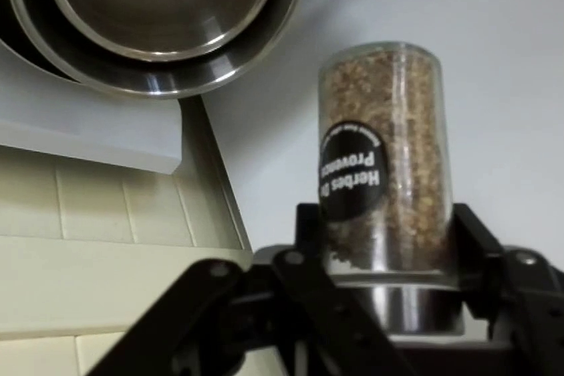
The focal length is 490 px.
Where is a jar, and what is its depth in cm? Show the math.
Location: (391, 139)
Edge pixels: (318, 197), (451, 186)
Span in the image = √((451 − 318)² + (197 − 186)²) = 133 px
Physical span ≈ 4.1 cm
Distance = focal length × physical span ÷ span in the image = 490 × 4.1 ÷ 133 = 15.1 cm
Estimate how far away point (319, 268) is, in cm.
12.0
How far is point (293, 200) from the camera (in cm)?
61.1
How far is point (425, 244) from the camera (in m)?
0.14
